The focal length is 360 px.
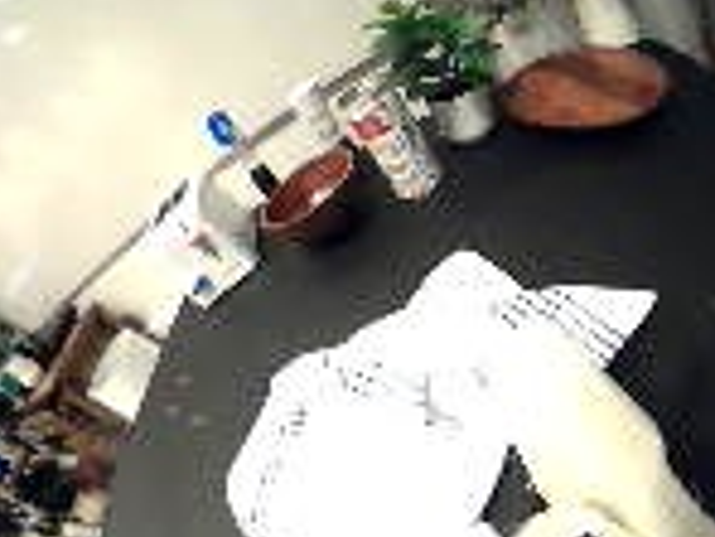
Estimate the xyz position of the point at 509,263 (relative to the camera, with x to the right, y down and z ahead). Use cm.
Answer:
(16.9, -1.0, 40.9)

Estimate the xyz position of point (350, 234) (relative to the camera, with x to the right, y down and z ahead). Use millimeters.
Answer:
(-10, -56, 612)

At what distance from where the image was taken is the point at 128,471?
1.653 feet

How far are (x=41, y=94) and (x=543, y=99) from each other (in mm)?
1103

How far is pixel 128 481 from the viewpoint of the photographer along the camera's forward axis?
0.49 m

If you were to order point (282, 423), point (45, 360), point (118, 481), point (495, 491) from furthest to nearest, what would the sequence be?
point (45, 360) > point (118, 481) > point (282, 423) > point (495, 491)

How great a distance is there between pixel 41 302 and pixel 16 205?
2.048 feet

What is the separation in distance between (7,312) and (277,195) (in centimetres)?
187.7

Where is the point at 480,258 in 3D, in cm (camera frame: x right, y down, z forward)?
(13.0, -1.3, 39.5)

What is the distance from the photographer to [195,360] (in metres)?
0.62

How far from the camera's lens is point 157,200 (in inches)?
38.12

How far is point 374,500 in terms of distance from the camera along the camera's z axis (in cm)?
27.0

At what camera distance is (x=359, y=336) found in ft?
1.25

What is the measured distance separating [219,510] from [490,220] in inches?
19.55

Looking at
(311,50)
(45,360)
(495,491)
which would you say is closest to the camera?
(495,491)

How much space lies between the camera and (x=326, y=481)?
30.3 centimetres

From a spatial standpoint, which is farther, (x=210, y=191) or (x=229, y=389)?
(x=210, y=191)

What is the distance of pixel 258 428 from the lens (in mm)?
411

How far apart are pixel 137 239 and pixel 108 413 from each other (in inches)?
26.35

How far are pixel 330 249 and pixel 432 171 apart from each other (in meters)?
0.20

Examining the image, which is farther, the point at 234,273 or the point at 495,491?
the point at 234,273

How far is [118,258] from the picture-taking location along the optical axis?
1128 mm

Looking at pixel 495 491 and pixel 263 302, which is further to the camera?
pixel 263 302
